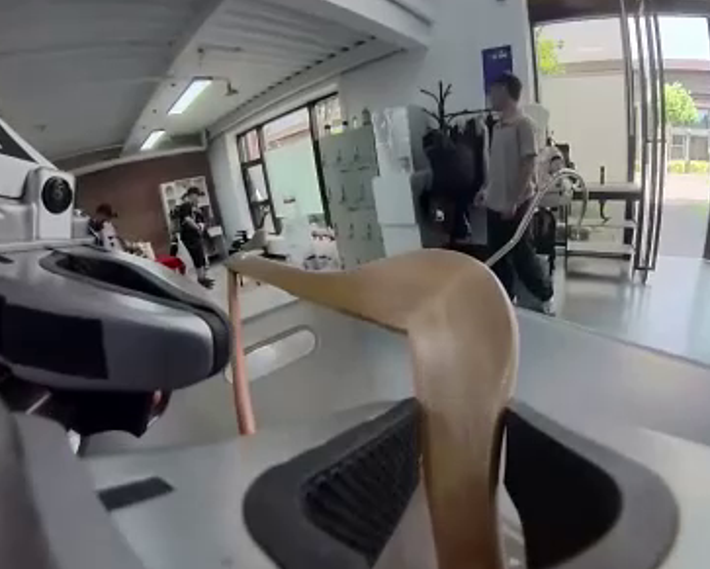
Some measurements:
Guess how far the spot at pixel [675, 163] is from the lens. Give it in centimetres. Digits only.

152.1

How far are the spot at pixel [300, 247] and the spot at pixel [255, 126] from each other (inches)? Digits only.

100.7

